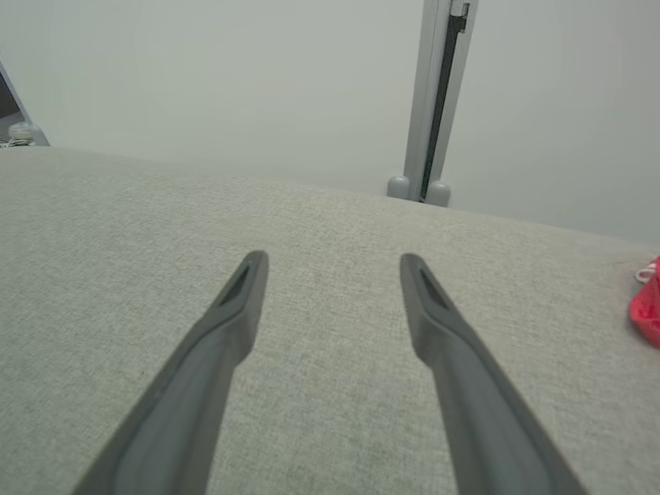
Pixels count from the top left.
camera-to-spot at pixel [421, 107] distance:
20.1 in.
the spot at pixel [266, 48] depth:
21.1 in.
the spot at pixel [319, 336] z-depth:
7.4 in.
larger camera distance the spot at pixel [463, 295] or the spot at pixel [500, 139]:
The spot at pixel [500, 139].
